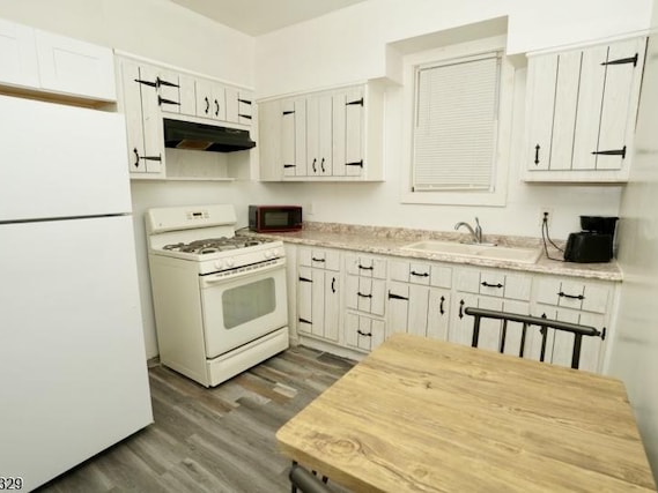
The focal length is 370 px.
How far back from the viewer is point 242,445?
1997 mm

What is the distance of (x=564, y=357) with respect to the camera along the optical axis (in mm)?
2048

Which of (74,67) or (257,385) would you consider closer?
(74,67)

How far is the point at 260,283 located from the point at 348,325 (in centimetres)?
76

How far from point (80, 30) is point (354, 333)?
2.79m

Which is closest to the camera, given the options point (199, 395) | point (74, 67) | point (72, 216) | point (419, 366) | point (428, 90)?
point (419, 366)

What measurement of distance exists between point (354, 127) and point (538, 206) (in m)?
1.46

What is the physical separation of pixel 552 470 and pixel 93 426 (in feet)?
6.57

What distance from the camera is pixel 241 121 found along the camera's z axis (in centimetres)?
321

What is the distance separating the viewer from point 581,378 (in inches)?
42.8

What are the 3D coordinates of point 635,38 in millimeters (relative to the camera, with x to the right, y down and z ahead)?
(1586, -1077, 1883)

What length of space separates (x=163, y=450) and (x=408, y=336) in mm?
1512

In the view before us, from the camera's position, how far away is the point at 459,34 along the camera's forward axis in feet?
8.43

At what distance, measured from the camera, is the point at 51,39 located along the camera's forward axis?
198 cm

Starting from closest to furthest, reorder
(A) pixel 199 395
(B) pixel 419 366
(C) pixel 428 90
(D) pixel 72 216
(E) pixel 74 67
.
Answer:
(B) pixel 419 366 < (D) pixel 72 216 < (E) pixel 74 67 < (A) pixel 199 395 < (C) pixel 428 90

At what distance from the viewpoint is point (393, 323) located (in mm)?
2646

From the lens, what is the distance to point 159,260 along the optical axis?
268 centimetres

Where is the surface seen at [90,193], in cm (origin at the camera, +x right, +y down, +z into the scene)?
(-112, -25, 173)

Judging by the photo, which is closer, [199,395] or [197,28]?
[199,395]

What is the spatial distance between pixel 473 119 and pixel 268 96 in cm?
179

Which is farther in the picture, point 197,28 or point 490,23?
point 197,28

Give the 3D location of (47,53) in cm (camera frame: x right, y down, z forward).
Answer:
(-151, -104, 197)

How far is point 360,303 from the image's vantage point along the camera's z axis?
2780 millimetres
